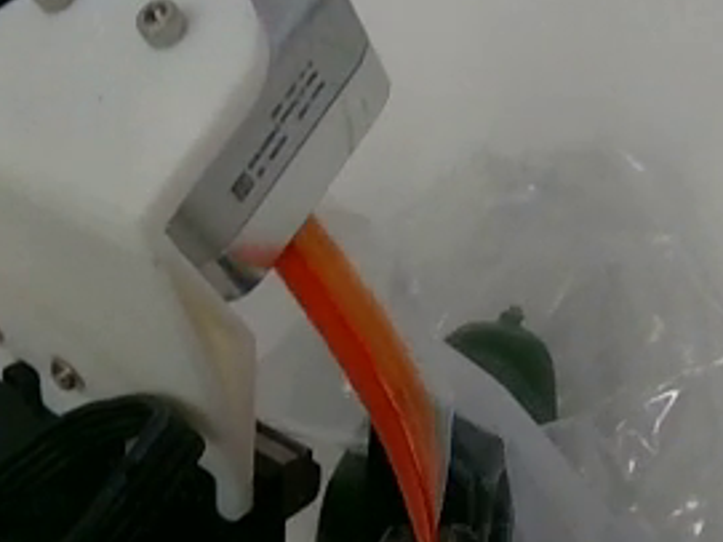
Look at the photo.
Q: Order the spot at pixel <102, 38> and the spot at pixel <636, 121> by distance to the camera: which is closest?
A: The spot at pixel <102, 38>
Q: Find the distance between the spot at pixel <673, 273> and the camera.
A: About 294 millimetres
Q: Is the spot at pixel <116, 244> in excess of 210 millimetres from the lens?
A: No
Q: Tell me the distance from the viewpoint to the spot at pixel <100, 391>.
A: About 159 millimetres
Q: Estimate how far from the lens the spot at pixel <422, 383> is.
A: About 142 millimetres
Q: How much distance separates the camera from the spot at pixel <326, 287>?
A: About 136 millimetres
Q: Report the point-to-point distance between the spot at pixel <100, 391> and the spot at pixel <116, 244>.
A: About 45 millimetres
